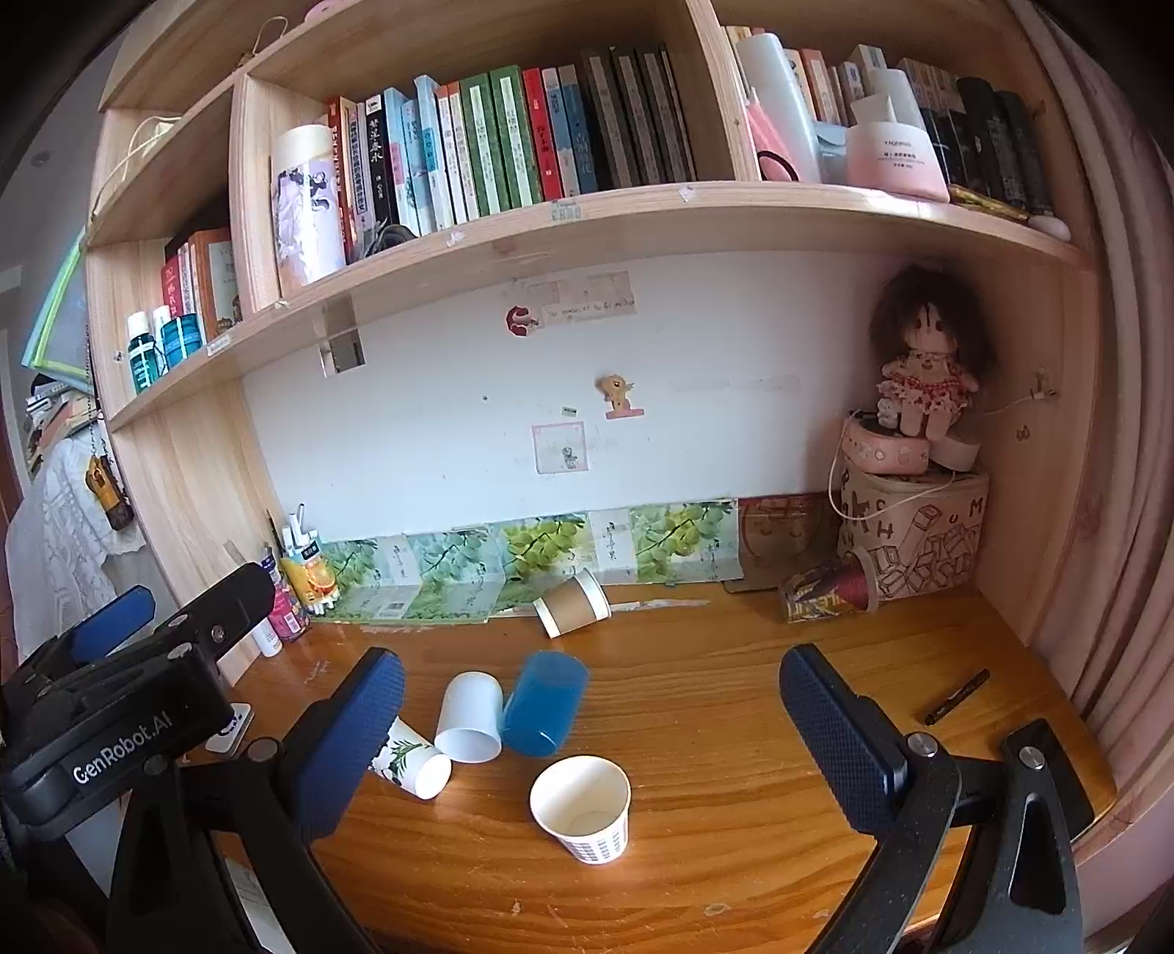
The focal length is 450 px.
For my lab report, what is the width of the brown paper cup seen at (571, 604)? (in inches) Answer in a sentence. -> To fit around the brown paper cup seen at (571, 604), the fingers should spread 3.4 inches.
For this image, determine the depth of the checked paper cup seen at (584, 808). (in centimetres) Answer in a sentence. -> The estimated depth of the checked paper cup seen at (584, 808) from the camera is 32.0 centimetres.
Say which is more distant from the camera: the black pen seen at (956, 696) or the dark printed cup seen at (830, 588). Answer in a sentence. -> Ranking the black pen seen at (956, 696) and the dark printed cup seen at (830, 588) by depth, the farther comes out as the dark printed cup.
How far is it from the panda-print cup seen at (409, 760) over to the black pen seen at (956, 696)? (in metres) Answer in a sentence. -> The panda-print cup seen at (409, 760) and the black pen seen at (956, 696) are 0.544 metres apart.
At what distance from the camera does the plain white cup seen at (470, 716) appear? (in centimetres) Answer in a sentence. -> In camera coordinates, the plain white cup seen at (470, 716) has a depth of 39.2 centimetres.
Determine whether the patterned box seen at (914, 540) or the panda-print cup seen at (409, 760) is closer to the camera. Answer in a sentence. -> Looking at the patterned box seen at (914, 540) and the panda-print cup seen at (409, 760), the camera sits closer to the panda-print cup.
